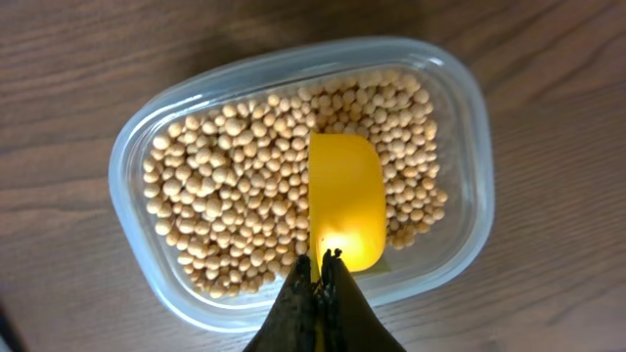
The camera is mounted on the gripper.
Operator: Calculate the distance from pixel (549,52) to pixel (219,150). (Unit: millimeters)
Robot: Around 207 mm, point to point.
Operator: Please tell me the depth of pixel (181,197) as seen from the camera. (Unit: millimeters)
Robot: Roughly 145 mm from the viewpoint.
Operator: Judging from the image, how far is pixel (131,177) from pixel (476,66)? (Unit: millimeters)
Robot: About 201 mm, straight-line.
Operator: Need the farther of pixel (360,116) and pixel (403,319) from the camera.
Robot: Probably pixel (403,319).
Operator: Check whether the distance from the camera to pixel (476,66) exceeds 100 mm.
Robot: Yes
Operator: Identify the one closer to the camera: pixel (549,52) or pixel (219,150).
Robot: It looks like pixel (219,150) is nearer.
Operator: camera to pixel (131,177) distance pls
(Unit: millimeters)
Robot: Estimated at 133 mm.
